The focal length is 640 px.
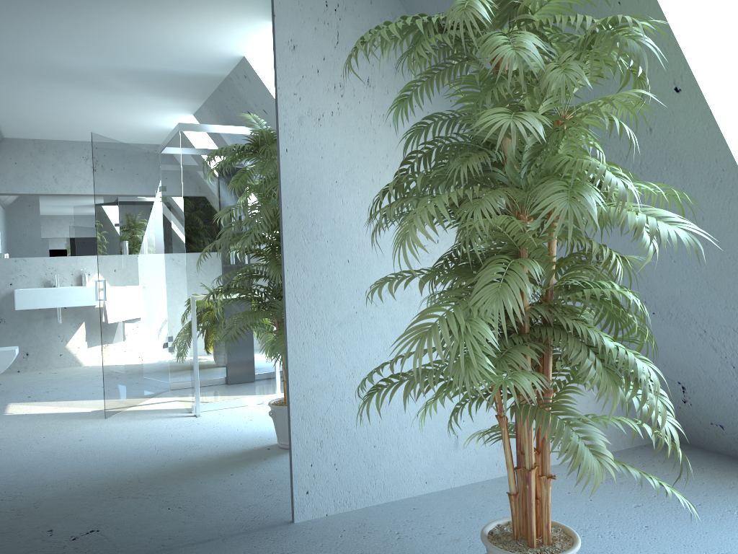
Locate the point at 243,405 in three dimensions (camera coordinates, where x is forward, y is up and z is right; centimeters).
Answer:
(257, -51, -51)

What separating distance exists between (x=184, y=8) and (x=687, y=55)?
1.80 meters

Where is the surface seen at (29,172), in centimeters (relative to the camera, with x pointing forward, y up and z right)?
(223, 37, -119)

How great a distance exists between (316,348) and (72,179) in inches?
44.7

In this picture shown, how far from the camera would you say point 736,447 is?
320 cm

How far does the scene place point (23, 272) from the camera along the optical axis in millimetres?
2225

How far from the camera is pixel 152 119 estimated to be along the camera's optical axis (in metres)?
2.41

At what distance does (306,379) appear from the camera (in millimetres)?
2670

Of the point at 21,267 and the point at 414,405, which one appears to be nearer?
the point at 21,267

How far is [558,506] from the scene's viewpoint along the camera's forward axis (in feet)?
8.95

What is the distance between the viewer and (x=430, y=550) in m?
2.37

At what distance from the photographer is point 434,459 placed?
9.67ft

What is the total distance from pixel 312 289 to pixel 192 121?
817 millimetres

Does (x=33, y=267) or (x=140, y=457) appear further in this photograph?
(x=140, y=457)

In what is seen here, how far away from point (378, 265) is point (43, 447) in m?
1.47

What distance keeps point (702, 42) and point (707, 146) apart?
34 cm

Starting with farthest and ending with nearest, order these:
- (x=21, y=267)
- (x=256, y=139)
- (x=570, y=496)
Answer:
(x=570, y=496), (x=256, y=139), (x=21, y=267)

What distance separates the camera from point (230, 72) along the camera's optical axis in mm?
2533

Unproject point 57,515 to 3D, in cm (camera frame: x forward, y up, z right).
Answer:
(228, -85, -111)

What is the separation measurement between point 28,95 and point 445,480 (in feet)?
7.64

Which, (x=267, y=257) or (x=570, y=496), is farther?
(x=570, y=496)

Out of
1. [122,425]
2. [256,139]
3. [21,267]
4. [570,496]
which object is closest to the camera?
[21,267]

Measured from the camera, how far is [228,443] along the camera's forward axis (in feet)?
8.35
